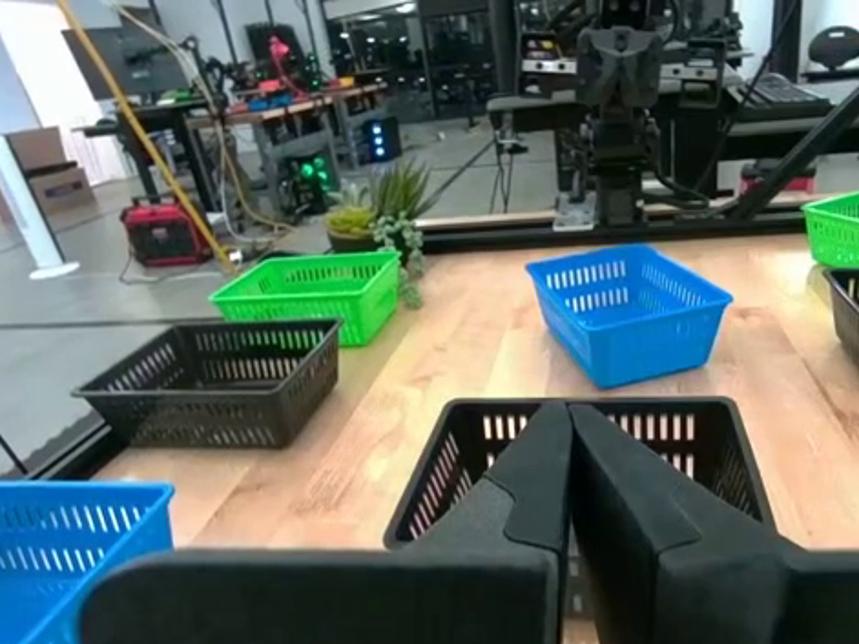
Q1. Which way is the blue basket seen at (28, 539) from the fingertips, left or right, and how far? [cm] Roughly is fine. Return JSON. Use signs: + is right.
A1. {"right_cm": -27}

Q2. Up or down, and how much, to bring the fingers in line with the blue basket seen at (28, 539) in the wrist camera picture? [cm] Roughly is fine. Return JSON. Positive means up.
A2. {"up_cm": -15}

Q3. How far ahead along the tool axis is the blue basket seen at (28, 539) from the TCP? [cm] Roughly is fine. Return JSON.
A3. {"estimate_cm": 15}

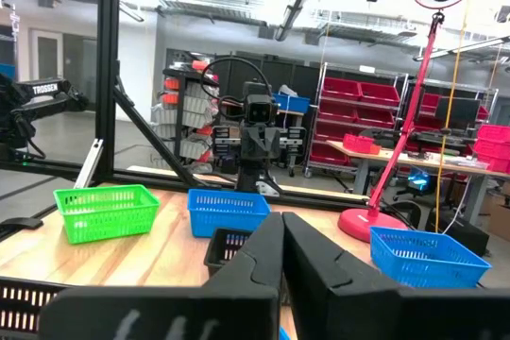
Q4. Which way is the blue basket seen at (412, 264) from the fingertips, left or right, and how far? [cm] Roughly is fine. Return JSON. Count right as positive.
A4. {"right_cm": 23}

Q5. Up or down, and how much, to bring the fingers in line with the blue basket seen at (412, 264) in the wrist camera picture? [cm] Roughly is fine. Return JSON. Positive means up.
A5. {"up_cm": -23}

Q6. How far ahead along the tool axis is the blue basket seen at (412, 264) from the TCP? [cm] Roughly is fine. Return JSON.
A6. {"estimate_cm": 28}

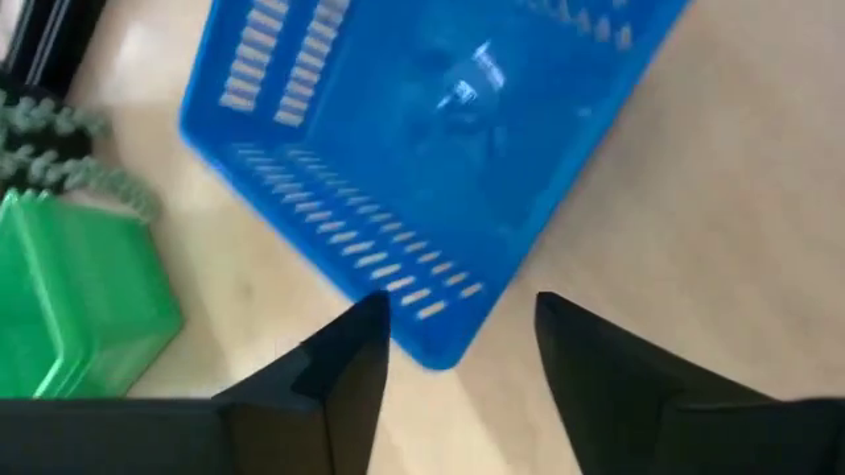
Q7. Which way is the green basket seen at (89, 314) from the fingertips, left or right, and how far? [cm] Roughly is fine. Return JSON. Count right as positive.
A7. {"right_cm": -20}

Q8. Up or down, and how much, to bring the fingers in line with the blue basket seen at (400, 120) in the wrist camera picture? [cm] Roughly is fine. Return JSON. Count up as positive.
A8. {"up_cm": 4}

Q9. How far ahead along the tool axis is the green basket seen at (89, 314) from the TCP? [cm] Roughly is fine. Return JSON.
A9. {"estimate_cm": 11}

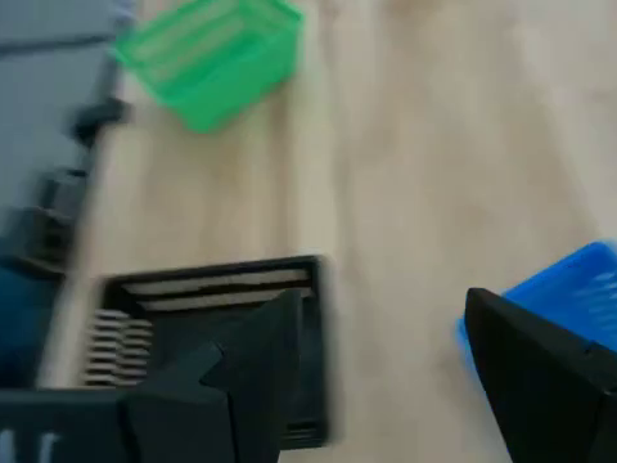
Q10. Which way is the black basket seen at (166, 309) from the fingertips, left or right, and how far? [cm] Roughly is fine. Return JSON. Count right as positive.
A10. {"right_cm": -14}

Q11. Up or down, and how much, to bring the fingers in line with the green basket seen at (208, 55) in the wrist camera picture? [cm] Roughly is fine. Return JSON. Count up as positive.
A11. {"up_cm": 8}

Q12. How far ahead along the tool axis is the green basket seen at (208, 55) from the TCP? [cm] Roughly is fine. Return JSON.
A12. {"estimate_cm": 38}

